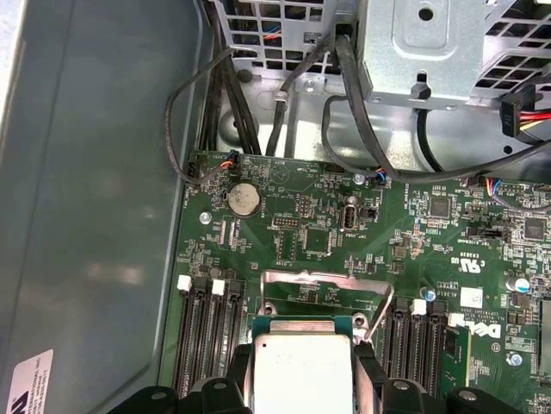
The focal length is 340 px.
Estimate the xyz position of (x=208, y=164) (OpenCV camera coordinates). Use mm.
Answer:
(-43, -31, 223)

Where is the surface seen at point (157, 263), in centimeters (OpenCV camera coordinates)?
(-6.8, 3.0, 19.8)

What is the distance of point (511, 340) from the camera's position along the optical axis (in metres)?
0.202

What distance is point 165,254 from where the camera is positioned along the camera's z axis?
8.26 inches

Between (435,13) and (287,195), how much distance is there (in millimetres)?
121

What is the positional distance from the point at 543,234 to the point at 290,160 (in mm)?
163

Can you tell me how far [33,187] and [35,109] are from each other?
2.2 cm

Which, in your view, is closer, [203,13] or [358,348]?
[358,348]

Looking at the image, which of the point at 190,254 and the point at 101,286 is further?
the point at 190,254

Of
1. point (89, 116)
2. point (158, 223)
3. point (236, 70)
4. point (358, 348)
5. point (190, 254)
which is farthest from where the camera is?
point (236, 70)

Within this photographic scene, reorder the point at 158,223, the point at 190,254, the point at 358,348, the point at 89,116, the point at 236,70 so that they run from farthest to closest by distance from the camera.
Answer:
the point at 236,70, the point at 190,254, the point at 158,223, the point at 358,348, the point at 89,116

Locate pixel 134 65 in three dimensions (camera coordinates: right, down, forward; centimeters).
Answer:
(-6.1, -6.4, 14.8)

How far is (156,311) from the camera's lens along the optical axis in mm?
203

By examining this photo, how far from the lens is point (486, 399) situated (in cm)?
9.8

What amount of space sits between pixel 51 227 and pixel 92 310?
0.147 ft

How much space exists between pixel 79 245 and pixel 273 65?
16.7cm

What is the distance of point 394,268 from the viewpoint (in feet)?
0.688

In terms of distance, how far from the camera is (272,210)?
0.712ft

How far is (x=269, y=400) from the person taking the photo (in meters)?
0.142

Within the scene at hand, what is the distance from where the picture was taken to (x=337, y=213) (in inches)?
8.47

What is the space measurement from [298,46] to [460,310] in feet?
0.614

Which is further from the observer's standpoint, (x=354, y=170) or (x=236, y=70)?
(x=236, y=70)

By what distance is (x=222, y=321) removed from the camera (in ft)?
0.683
